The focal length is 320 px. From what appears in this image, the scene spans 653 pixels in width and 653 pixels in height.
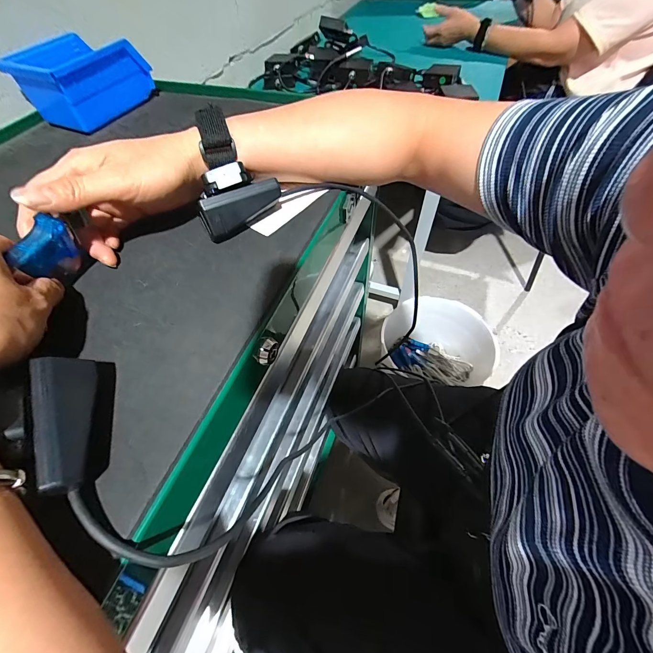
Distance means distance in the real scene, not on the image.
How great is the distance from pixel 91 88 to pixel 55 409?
0.459 m

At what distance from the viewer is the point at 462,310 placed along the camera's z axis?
93.1 cm

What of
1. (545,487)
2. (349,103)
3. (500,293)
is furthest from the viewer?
(500,293)

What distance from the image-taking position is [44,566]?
0.117m

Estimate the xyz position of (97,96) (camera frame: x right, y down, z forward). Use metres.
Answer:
(-0.305, -0.305, 0.406)

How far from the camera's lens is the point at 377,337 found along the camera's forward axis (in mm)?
1260

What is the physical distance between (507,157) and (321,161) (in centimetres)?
14.8

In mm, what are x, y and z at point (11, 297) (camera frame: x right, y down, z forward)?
(-171, -16, 166)

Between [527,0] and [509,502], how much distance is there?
1.369m

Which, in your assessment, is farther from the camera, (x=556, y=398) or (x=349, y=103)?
(x=349, y=103)

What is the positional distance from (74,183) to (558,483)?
379 mm

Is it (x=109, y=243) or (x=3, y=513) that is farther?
(x=109, y=243)

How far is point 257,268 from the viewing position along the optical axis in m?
0.250

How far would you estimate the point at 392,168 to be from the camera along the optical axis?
29.6cm

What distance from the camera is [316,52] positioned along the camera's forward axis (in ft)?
2.640

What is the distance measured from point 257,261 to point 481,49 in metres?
1.020

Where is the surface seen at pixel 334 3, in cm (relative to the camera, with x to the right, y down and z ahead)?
(2.8, -122.7, 118.5)

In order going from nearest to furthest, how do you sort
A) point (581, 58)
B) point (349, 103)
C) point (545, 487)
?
point (545, 487), point (349, 103), point (581, 58)

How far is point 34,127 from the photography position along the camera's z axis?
16.72 inches

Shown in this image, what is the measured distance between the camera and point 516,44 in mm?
799

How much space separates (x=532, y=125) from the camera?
233mm

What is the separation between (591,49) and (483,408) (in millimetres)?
895

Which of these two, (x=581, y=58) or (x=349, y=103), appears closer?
(x=349, y=103)
